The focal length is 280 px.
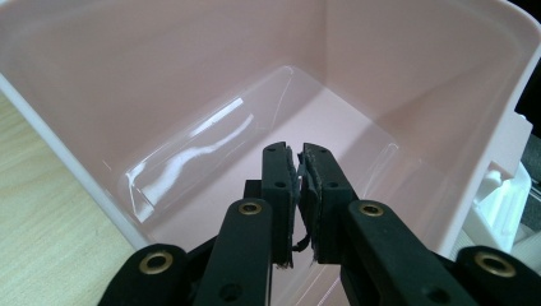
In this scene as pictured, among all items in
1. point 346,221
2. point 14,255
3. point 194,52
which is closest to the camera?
point 346,221

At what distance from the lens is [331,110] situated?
266 millimetres

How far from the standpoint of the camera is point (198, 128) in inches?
9.09

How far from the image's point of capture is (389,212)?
70 mm

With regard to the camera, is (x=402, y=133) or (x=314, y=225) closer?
(x=314, y=225)

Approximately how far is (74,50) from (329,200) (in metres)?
0.16

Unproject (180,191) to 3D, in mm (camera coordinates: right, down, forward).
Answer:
(-65, 28, 201)

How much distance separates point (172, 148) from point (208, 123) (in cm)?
3.7

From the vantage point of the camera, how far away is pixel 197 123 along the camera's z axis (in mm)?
234

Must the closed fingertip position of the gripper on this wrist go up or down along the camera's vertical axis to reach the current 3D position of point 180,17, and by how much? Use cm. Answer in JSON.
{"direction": "up", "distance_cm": 9.9}

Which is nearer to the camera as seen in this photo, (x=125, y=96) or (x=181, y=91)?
(x=125, y=96)

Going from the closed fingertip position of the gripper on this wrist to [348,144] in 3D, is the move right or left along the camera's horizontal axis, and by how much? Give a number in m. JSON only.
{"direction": "right", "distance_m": 0.060}

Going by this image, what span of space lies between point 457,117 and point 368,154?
0.07 m

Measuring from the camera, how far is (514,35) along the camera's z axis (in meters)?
0.15

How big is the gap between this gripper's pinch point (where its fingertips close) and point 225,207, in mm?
101

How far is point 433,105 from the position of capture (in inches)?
8.31

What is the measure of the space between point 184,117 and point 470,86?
0.21 meters

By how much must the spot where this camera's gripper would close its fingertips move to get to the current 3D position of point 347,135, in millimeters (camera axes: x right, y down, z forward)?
(61, -23, 139)

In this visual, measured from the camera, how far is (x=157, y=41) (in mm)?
188

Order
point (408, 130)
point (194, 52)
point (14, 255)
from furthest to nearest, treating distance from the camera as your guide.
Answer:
point (408, 130)
point (194, 52)
point (14, 255)

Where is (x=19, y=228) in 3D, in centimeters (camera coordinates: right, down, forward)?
(-15.7, 4.7, 17.2)

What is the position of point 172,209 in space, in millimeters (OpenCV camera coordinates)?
(-68, 40, 193)

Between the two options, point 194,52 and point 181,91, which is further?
point 181,91

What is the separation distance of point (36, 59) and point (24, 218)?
0.10 meters

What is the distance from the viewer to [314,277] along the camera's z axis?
0.18 meters

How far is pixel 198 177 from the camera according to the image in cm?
20.8

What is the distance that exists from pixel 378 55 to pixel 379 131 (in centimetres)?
7.1
